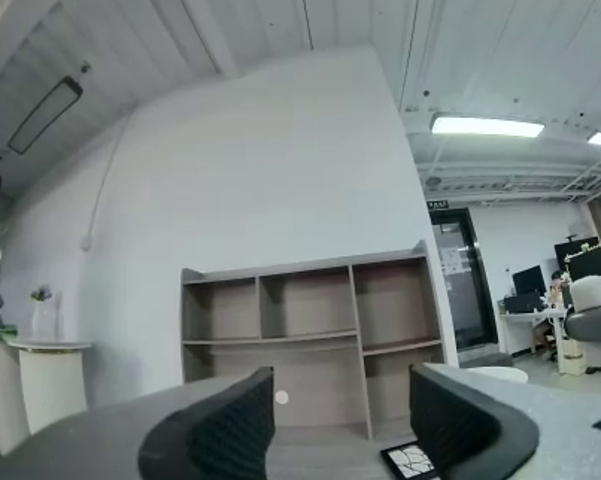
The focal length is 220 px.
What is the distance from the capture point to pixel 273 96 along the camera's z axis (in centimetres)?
123.2

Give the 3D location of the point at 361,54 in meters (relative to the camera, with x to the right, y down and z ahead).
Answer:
(0.354, -1.264, 1.262)

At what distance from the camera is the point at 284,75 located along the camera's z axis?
4.254ft

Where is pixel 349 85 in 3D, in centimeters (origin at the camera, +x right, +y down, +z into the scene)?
(24.8, -89.2, 114.9)

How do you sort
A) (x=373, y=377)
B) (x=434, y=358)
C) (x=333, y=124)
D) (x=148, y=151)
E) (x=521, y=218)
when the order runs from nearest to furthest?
(x=434, y=358) → (x=373, y=377) → (x=333, y=124) → (x=148, y=151) → (x=521, y=218)

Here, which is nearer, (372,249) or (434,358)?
(434,358)

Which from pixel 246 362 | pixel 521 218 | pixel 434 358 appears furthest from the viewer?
pixel 521 218

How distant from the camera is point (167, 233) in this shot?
41.76 inches

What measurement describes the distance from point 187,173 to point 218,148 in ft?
0.689

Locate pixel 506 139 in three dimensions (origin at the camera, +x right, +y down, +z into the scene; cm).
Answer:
(238.4, -129.6, 191.9)

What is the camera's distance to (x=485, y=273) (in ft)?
9.298

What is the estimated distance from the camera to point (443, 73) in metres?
1.425

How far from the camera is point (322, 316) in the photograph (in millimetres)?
774

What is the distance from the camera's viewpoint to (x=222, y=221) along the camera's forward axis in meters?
1.001

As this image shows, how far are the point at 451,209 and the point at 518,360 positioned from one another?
2.768 metres

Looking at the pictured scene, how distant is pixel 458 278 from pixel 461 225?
935mm

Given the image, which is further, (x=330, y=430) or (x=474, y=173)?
(x=474, y=173)

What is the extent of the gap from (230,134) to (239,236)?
0.612m

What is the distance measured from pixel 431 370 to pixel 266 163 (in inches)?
42.91

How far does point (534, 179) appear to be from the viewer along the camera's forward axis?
2.493 metres

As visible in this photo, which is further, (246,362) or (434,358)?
(246,362)

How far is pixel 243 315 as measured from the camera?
0.837m

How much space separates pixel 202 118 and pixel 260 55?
66.6cm
